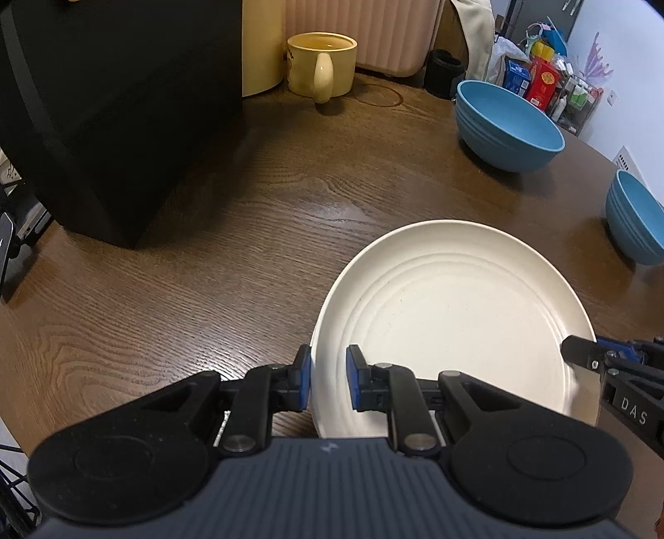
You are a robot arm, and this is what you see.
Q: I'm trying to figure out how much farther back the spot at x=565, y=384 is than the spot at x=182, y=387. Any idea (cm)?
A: 8.2 centimetres.
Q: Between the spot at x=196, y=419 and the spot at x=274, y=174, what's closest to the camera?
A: The spot at x=196, y=419.
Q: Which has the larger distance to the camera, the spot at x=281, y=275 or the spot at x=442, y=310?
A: The spot at x=281, y=275.
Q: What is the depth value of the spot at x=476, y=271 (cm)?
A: 20.3 centimetres.
